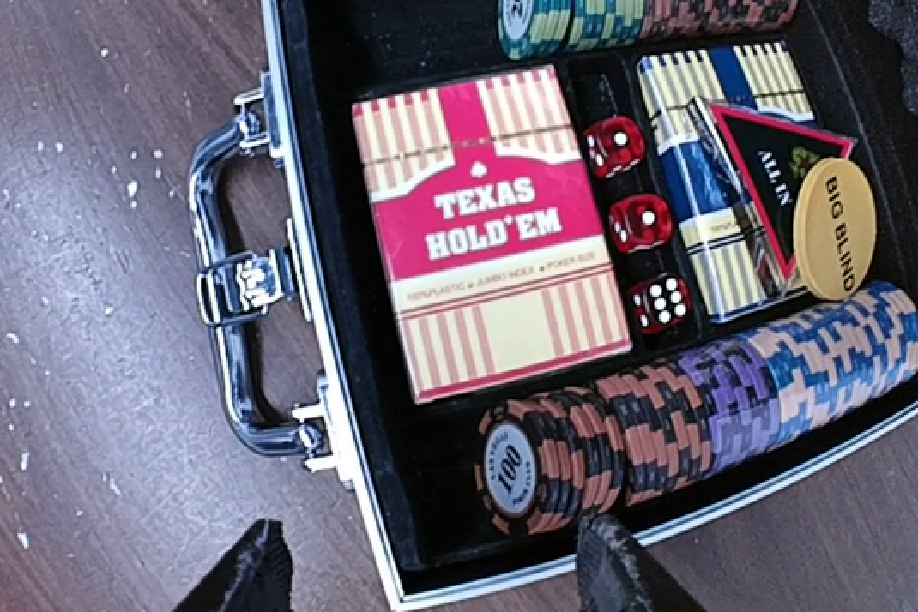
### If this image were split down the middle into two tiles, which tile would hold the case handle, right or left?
left

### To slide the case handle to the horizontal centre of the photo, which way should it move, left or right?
right

